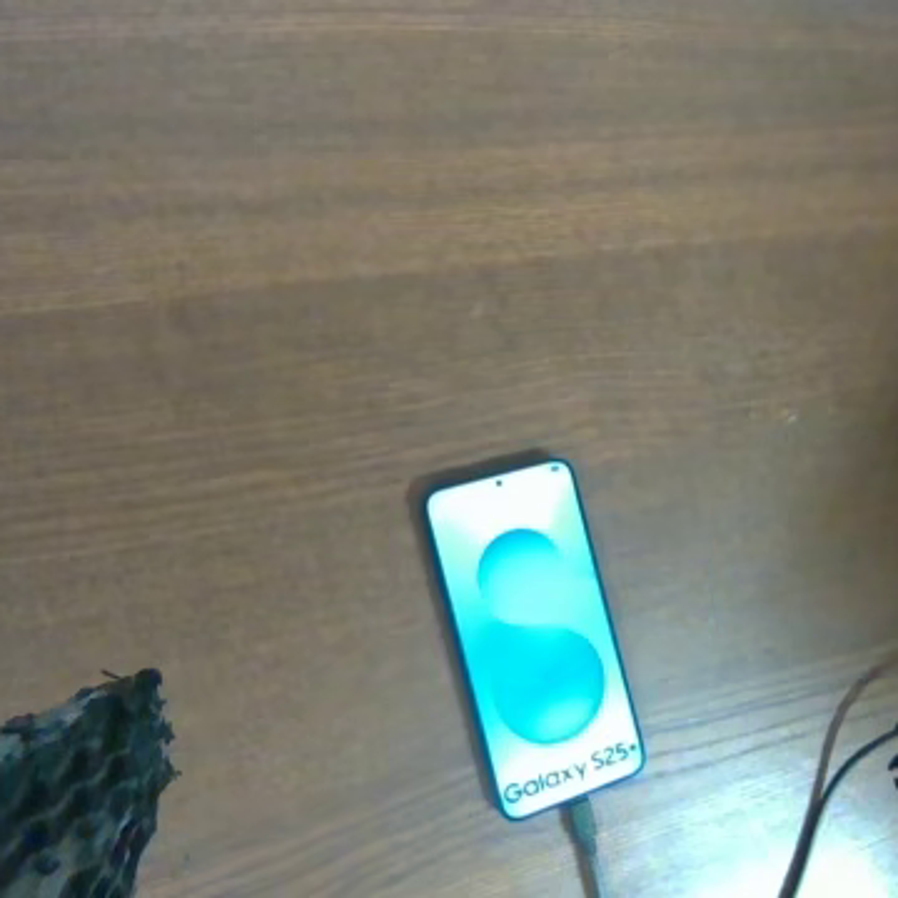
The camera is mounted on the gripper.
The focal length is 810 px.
Width across the phone at (517, 569), please. (in mm)
=> 73 millimeters
How much length does the phone at (517, 569) have, in mm?
=> 156 millimeters
